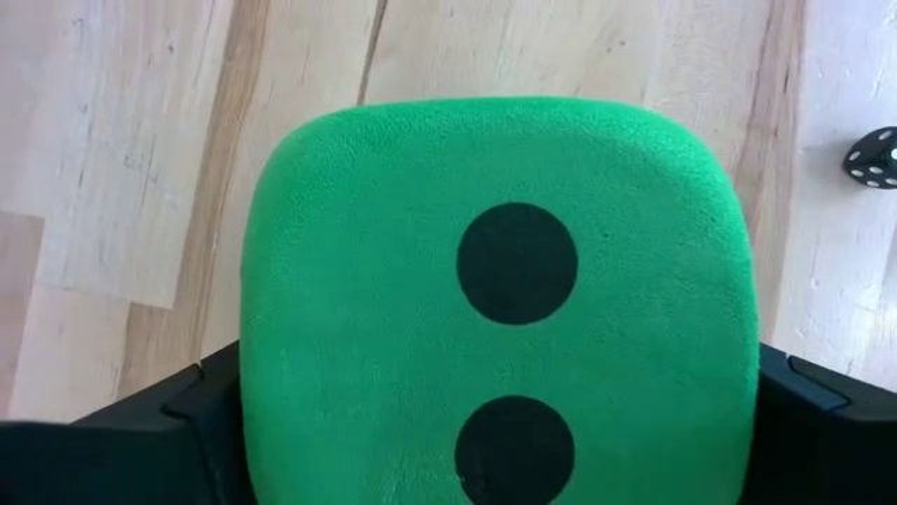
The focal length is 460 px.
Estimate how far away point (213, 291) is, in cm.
14.1
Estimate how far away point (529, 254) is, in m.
0.06
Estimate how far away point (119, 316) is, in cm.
14.1
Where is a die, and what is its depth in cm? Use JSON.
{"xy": [871, 160], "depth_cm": 13.6}
